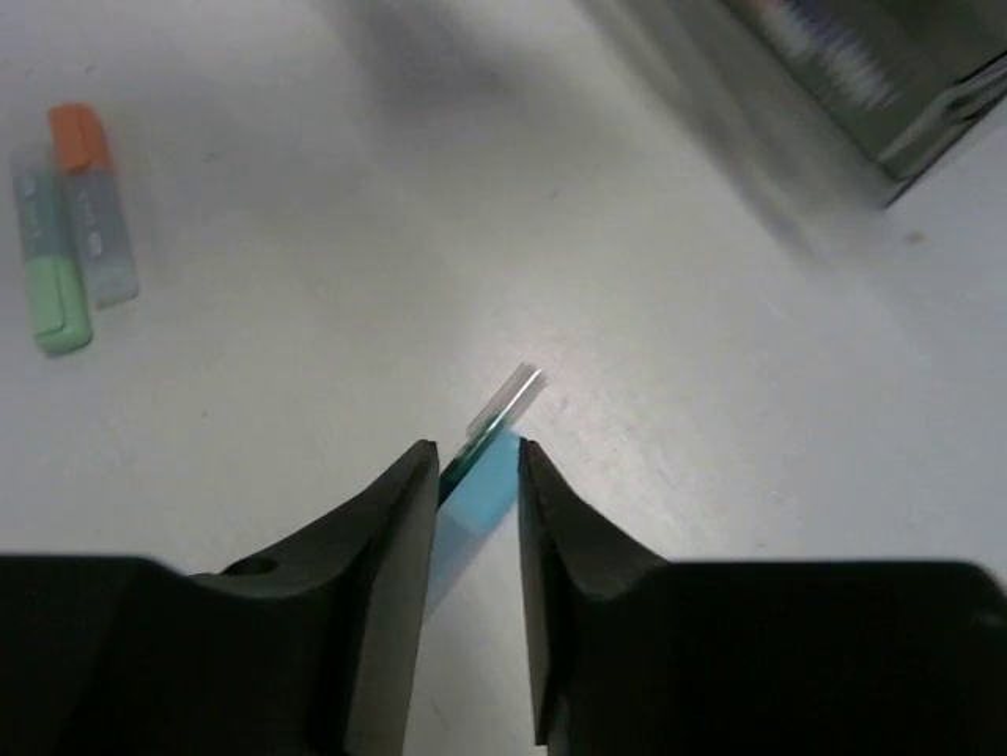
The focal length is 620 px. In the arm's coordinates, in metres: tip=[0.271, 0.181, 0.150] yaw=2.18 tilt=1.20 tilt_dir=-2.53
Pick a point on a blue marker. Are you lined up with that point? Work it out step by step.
Blue marker: pixel (491, 470)
Where the gripper would land if lowered vertically: (491, 513)
Gap right in the picture ≈ 0.000 m
Gap up in the picture ≈ 0.018 m
Picture right, in the arm's axes = (cos(yaw), sin(yaw)) = (cos(2.18), sin(2.18)) = (-0.572, 0.820)
Picture up, in the arm's axes = (-sin(yaw), cos(yaw)) = (-0.820, -0.572)
Move = gap right · picture right + gap up · picture up = 0.000 · (-0.572, 0.820) + 0.018 · (-0.820, -0.572) = (-0.015, -0.010) m
Target = tip + move = (0.271, 0.181) + (-0.015, -0.010) = (0.256, 0.171) m
Length of the move = √((-0.015)² + (-0.010)²) = 0.018 m
Lined up (within 0.02 m)? 0.018 < 0.02, so yes
